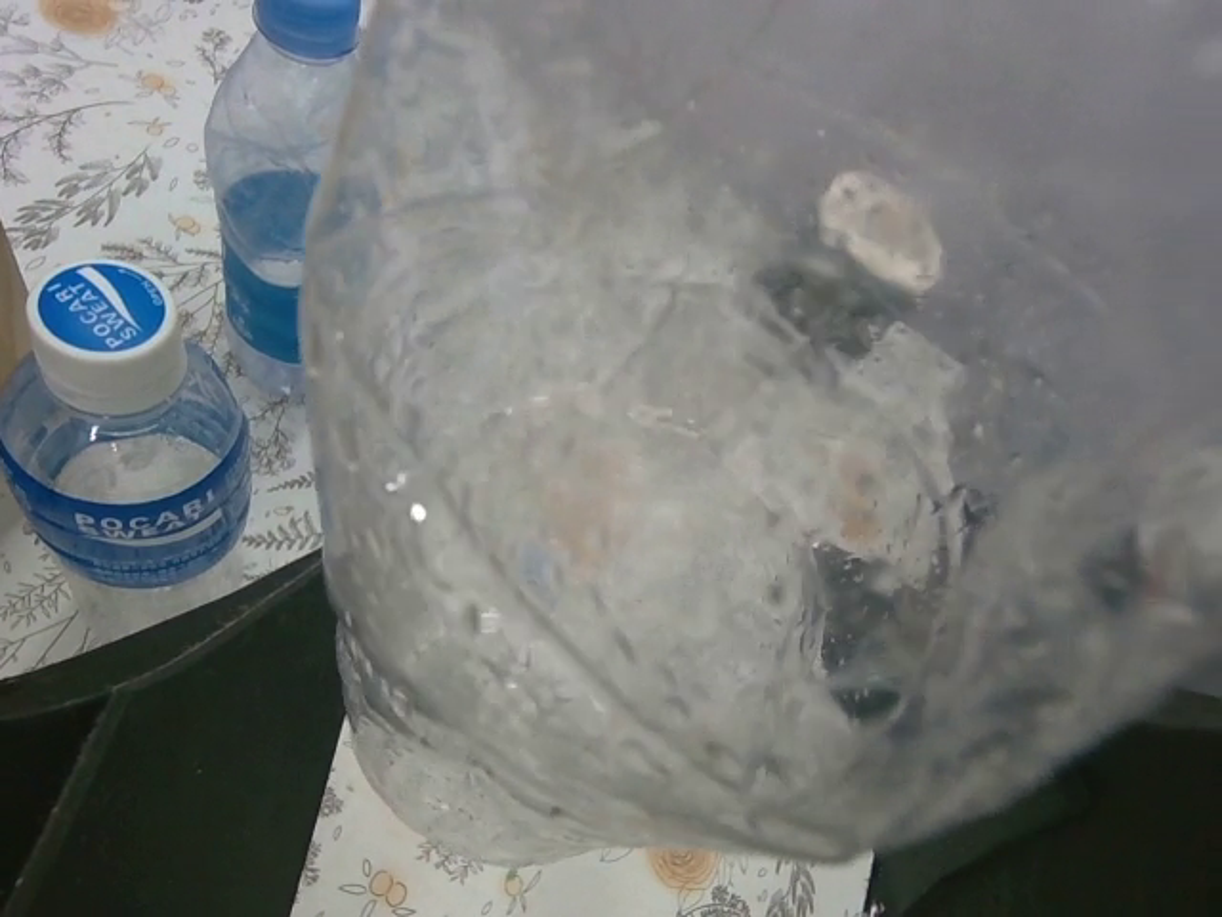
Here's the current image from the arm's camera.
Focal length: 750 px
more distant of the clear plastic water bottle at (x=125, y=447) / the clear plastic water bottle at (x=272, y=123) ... the clear plastic water bottle at (x=272, y=123)
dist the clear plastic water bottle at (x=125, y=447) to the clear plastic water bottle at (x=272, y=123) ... 13.6 cm
